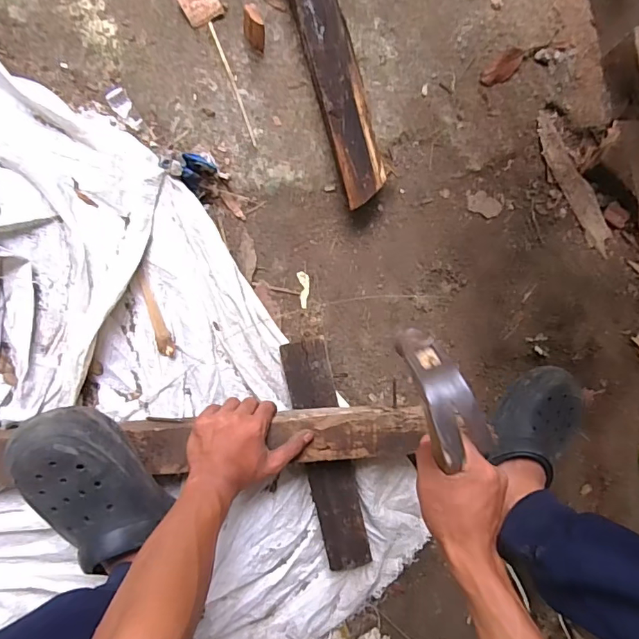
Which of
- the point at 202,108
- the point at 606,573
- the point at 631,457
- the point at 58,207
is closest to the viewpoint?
the point at 606,573

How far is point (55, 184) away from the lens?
1.937ft

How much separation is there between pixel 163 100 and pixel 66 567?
1.974 feet

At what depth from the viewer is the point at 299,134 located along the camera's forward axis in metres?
0.67

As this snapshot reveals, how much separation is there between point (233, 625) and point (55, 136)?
0.65 m

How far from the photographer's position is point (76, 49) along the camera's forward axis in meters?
0.64

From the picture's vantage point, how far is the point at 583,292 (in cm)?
71.9

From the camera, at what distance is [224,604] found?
0.60 metres

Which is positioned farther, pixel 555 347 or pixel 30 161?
pixel 555 347

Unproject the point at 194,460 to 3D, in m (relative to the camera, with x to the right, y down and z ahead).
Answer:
(-0.142, 0.162, 0.540)

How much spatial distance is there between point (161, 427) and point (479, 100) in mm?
623

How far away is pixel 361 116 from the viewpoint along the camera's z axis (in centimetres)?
64.4

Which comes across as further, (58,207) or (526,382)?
(526,382)

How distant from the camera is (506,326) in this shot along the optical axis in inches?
28.07

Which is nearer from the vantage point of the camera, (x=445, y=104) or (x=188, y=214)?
(x=188, y=214)

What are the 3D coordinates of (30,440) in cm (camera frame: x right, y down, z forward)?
(-27.7, 11.8, 46.2)

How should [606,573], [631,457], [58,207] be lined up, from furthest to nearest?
[631,457] > [58,207] > [606,573]

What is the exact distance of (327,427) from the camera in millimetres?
576

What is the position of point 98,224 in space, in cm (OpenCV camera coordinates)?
(-26.6, -11.2, 60.2)

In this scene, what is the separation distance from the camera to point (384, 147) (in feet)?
2.26

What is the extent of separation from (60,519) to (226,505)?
17.9 cm

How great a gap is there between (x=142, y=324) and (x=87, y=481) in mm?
205
